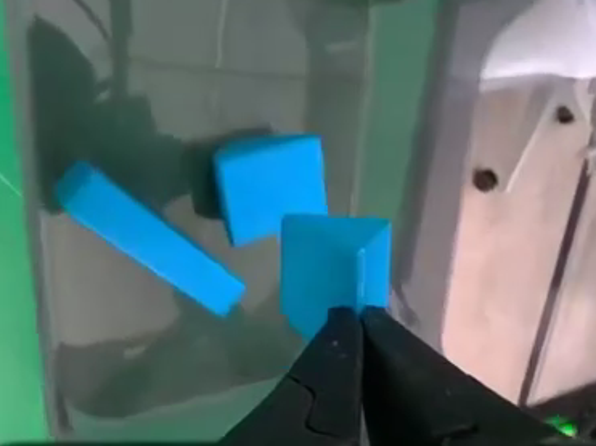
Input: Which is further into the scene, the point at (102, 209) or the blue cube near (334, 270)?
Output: The point at (102, 209).
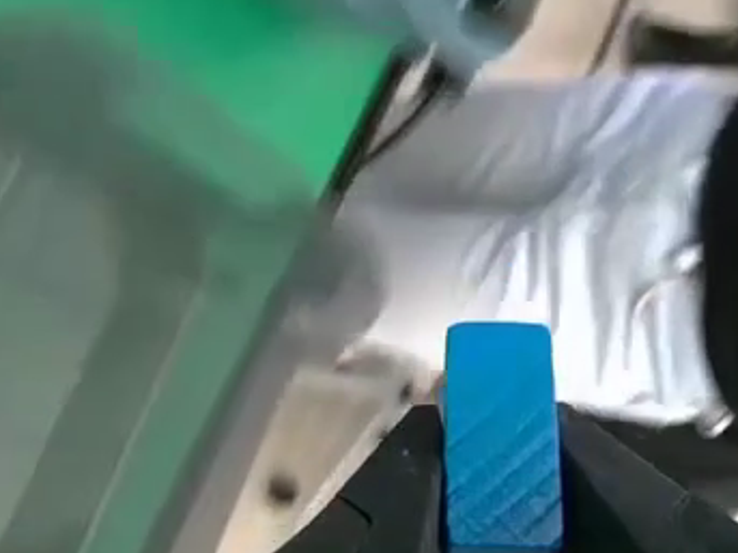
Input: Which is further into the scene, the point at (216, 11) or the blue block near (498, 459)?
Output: The point at (216, 11).
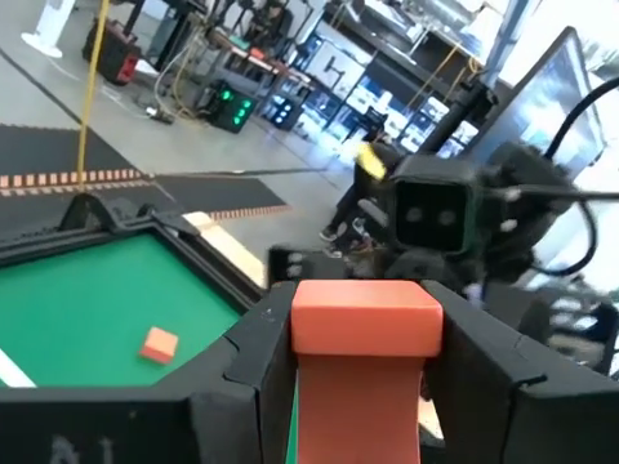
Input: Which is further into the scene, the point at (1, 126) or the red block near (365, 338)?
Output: The point at (1, 126).
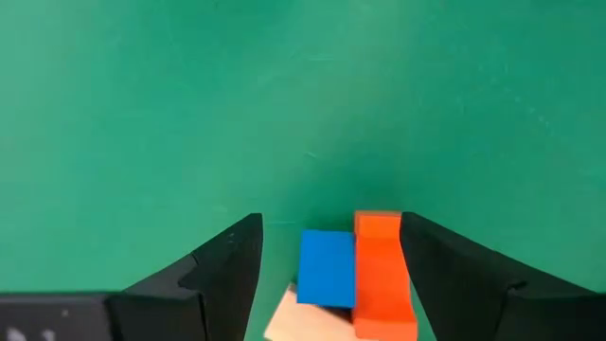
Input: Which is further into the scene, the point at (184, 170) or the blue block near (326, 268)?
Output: The point at (184, 170).
